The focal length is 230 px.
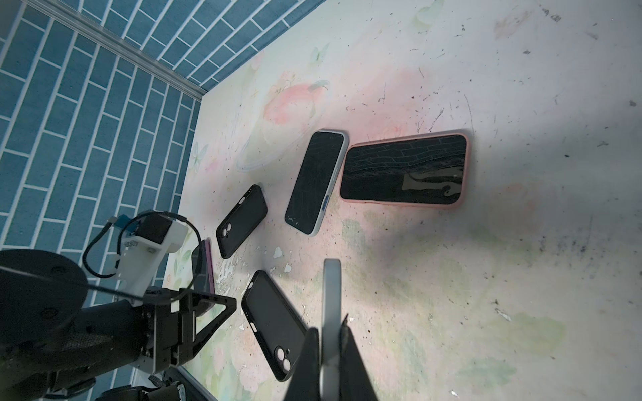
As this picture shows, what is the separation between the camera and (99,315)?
0.186 m

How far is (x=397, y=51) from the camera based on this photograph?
12.24 inches

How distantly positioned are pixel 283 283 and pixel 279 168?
0.193 m

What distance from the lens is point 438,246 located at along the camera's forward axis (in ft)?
0.760

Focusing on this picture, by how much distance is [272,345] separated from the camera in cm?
34.0

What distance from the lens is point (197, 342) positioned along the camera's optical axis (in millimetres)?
221

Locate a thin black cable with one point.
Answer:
[84,256]

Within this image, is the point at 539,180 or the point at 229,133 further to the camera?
the point at 229,133

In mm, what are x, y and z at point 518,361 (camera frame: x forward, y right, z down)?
(180, 154, 113)

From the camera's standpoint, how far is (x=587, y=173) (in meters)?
0.177

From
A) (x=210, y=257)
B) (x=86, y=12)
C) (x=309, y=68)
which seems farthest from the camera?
(x=86, y=12)

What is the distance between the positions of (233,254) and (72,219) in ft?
1.491

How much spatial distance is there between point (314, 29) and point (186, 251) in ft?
1.885

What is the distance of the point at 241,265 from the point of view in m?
0.430

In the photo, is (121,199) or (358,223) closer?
(358,223)

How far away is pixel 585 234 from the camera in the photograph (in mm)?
172

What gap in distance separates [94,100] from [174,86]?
0.214 meters

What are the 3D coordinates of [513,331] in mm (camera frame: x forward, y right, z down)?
(185, 154, 94)
